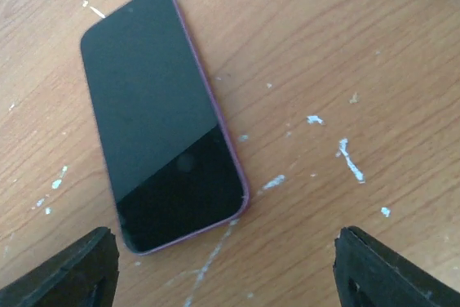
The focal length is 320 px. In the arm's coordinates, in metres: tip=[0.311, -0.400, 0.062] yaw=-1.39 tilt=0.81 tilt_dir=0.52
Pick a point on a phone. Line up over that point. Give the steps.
Phone: pixel (178, 181)
Where the gripper would land: (263, 244)
Gap right in the image ≈ -0.040 m
Gap up in the image ≈ 0.028 m
Image right, in the arm's axes = (cos(yaw), sin(yaw)) = (cos(-1.39), sin(-1.39)) = (0.180, -0.984)
Image up, in the arm's axes = (-sin(yaw), cos(yaw)) = (0.984, 0.180)
Move = gap right × image right + gap up × image up = -0.040 × (0.180, -0.984) + 0.028 × (0.984, 0.180) = (0.020, 0.044) m
New position = tip + move = (0.311, -0.400) + (0.020, 0.044) = (0.331, -0.356) m
Distance to move = √(0.020² + 0.044²) = 0.048 m
Already lined up (within 0.02 m)? 0.048 ≥ 0.02, so no
